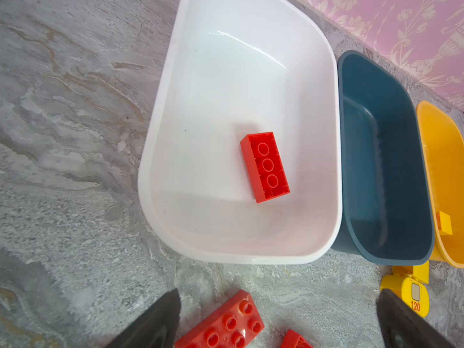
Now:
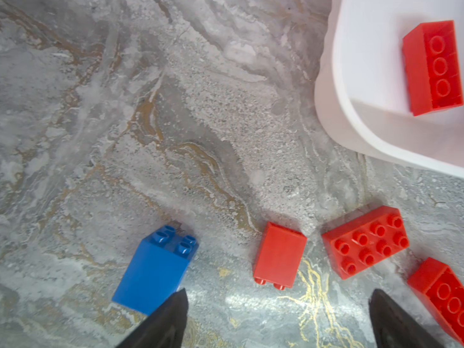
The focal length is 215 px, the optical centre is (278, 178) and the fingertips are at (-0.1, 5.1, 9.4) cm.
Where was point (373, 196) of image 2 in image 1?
[231, 283]
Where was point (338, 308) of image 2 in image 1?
out of view
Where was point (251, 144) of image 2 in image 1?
[75, 259]
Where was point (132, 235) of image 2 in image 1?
out of view
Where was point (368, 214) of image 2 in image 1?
[224, 305]
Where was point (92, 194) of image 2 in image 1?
out of view
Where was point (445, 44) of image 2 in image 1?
[269, 148]
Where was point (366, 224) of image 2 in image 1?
[218, 320]
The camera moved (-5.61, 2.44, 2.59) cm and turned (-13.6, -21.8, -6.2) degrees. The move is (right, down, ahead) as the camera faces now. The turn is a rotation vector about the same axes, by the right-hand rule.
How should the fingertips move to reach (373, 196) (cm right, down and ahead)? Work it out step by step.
Match in image 1: (231, 283)
Lens distortion: small
With the camera's turn undone = (231, 283) rotated by (13.6, 21.8, 6.2) degrees = (307, 223)
Shift in x = 307 - 373 = -66 px
Pixels from centre = 307 - 278 = 29 px
Depth = (focal length * move right - pixels from centre * move ahead) / shift = (215 * (-5.61) - 29 * 2.59) / (-66) = (-1206.15 - 75.11) / (-66) = -1281.26 / (-66) = 19.4 cm
Right of the camera: about 8.7 cm
Down from the camera: about 1.5 cm
From the fingertips = (right, down, depth) - fingertips = (8.7, 1.5, 19.4) - (-0.1, 5.1, 9.4) = (8.8, -3.6, 10.0) cm
If I closed now, would that point be between the fingertips? no
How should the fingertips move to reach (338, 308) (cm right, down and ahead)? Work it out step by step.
Match in image 1: out of view, so can't triangulate
Depth: about 18.8 cm
Right of the camera: about 5.2 cm
Down from the camera: about 10.7 cm
From the fingertips = (right, down, depth) - fingertips = (5.2, 10.7, 18.8) - (-0.1, 5.1, 9.4) = (5.3, 5.6, 9.4) cm
If I closed now, would that point be between the fingertips? no
